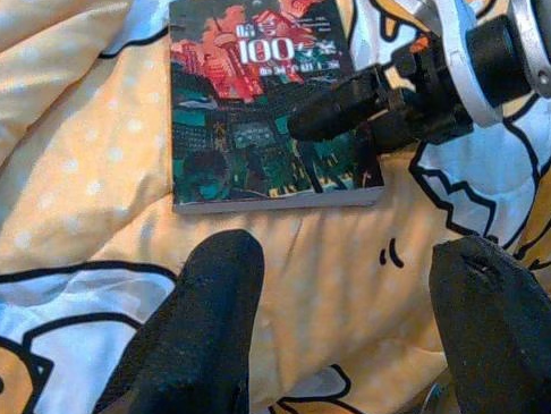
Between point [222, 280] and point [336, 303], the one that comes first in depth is point [222, 280].
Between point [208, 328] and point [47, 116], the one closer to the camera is point [208, 328].
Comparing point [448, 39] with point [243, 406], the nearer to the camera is point [243, 406].
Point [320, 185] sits three hundred eight millimetres from the camera.
